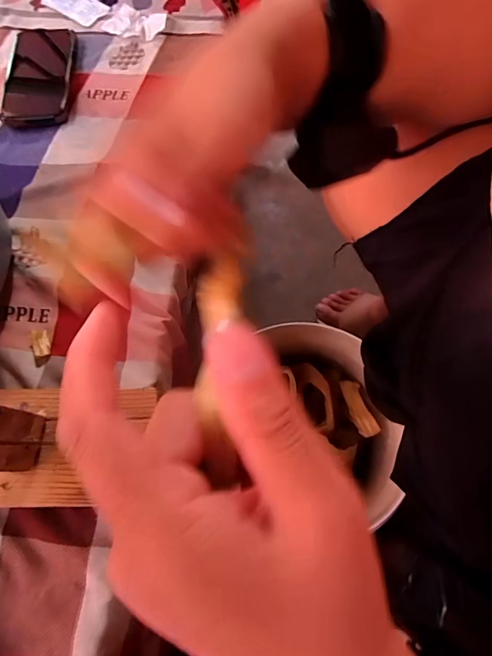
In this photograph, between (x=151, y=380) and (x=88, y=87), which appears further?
(x=88, y=87)

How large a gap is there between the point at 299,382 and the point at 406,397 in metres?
0.213

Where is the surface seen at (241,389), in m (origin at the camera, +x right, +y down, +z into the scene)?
(-0.001, 0.017, 0.107)

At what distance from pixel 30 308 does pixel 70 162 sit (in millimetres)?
180

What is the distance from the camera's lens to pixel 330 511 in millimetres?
104

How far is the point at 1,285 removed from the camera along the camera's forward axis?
0.369m

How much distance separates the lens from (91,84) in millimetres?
481

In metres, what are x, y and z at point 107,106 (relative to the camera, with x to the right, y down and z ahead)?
(-0.169, -0.270, 0.468)

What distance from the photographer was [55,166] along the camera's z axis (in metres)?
0.431

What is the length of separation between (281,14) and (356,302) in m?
0.566

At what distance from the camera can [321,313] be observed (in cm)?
73.5

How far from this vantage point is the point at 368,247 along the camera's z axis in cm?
38.1

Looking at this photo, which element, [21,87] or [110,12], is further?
[21,87]

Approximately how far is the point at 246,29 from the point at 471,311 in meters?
0.275

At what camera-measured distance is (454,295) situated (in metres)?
0.333

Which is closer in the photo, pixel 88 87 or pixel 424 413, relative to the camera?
pixel 424 413

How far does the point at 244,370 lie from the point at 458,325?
0.963ft

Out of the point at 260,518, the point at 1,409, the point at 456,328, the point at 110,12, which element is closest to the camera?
the point at 260,518

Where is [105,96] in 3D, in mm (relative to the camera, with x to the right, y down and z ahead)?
(-172, -285, 473)

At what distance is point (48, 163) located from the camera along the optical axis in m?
0.435

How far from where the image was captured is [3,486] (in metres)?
0.285

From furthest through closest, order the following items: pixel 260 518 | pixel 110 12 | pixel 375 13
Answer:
pixel 110 12
pixel 375 13
pixel 260 518

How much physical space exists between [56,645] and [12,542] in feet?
0.265
